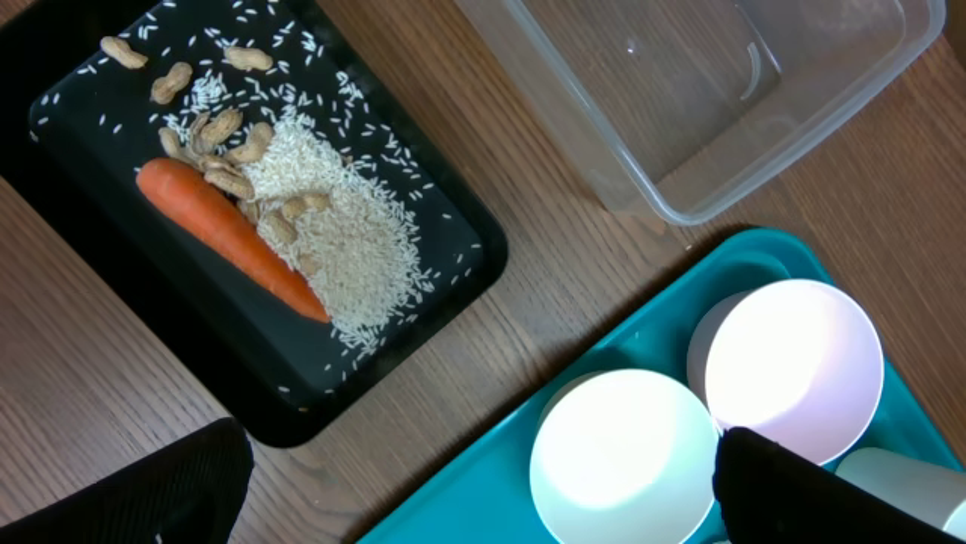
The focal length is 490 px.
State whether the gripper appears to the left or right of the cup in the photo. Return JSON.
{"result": "left"}
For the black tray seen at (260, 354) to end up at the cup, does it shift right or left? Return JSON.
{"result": "right"}
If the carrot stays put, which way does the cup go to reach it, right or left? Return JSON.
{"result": "left"}
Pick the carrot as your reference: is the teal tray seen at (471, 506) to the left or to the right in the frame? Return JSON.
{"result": "right"}
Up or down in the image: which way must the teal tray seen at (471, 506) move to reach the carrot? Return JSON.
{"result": "up"}
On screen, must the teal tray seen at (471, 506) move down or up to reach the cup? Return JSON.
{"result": "up"}
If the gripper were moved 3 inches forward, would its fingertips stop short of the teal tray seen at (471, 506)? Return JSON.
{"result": true}
